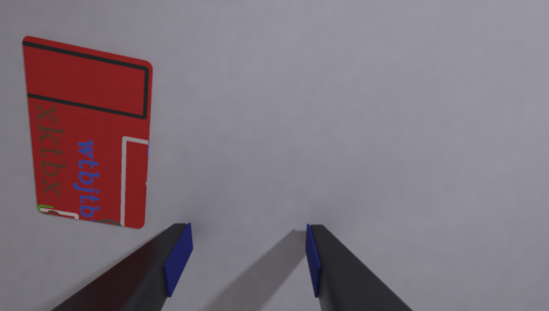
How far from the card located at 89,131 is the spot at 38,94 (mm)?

~25 millimeters

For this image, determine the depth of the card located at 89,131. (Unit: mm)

~111 millimeters

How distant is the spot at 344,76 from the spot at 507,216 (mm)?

~121 millimeters

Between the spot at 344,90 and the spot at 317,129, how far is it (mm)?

~22 millimeters

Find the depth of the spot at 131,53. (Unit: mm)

~103 millimeters

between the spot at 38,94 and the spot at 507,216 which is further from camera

The spot at 507,216

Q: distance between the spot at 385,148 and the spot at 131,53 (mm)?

~125 millimeters

